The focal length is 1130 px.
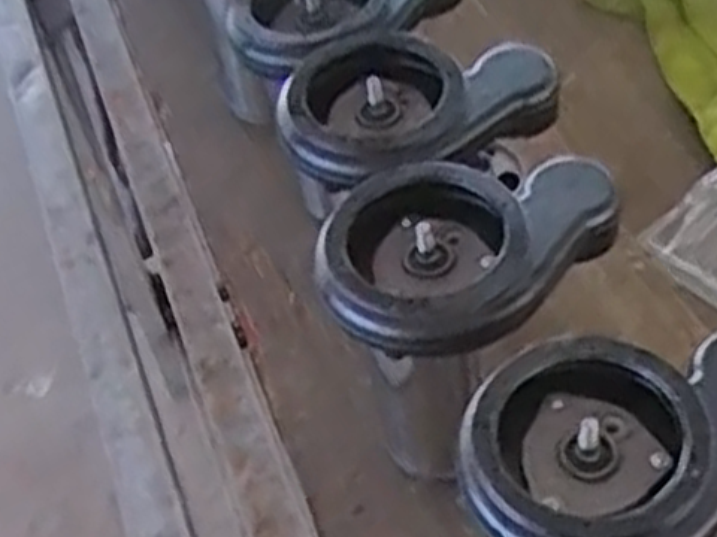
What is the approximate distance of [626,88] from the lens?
1.00 metres

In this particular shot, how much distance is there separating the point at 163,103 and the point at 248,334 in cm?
27.1

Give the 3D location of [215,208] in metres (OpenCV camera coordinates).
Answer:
(-0.118, -0.050, 0.953)

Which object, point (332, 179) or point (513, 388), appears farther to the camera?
point (332, 179)

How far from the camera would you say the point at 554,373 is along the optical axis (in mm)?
543

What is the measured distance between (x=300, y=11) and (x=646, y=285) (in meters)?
0.32

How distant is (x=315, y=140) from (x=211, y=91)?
1.015 ft

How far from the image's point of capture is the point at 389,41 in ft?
2.53

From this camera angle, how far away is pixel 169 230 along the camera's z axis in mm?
872

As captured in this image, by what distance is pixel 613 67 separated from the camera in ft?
3.31

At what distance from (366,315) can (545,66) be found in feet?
0.76

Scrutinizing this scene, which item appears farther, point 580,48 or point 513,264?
point 580,48

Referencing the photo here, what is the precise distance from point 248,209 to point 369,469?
25.8cm

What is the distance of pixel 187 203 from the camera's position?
3.127 feet

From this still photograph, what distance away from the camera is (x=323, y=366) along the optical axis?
796mm

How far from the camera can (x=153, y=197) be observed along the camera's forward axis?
3.007 ft

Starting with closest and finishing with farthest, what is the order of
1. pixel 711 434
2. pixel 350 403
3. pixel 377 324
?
pixel 711 434, pixel 377 324, pixel 350 403

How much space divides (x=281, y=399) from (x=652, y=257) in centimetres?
28.7

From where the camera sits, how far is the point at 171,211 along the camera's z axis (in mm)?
886

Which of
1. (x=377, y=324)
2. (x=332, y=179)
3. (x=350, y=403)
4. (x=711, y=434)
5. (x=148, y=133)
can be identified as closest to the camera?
(x=711, y=434)

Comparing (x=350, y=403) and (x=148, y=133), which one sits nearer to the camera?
(x=350, y=403)

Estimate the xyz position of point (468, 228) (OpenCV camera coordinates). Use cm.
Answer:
(6.3, -2.3, 64.5)

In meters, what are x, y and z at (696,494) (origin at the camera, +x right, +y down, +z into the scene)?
(0.150, 0.101, 0.491)
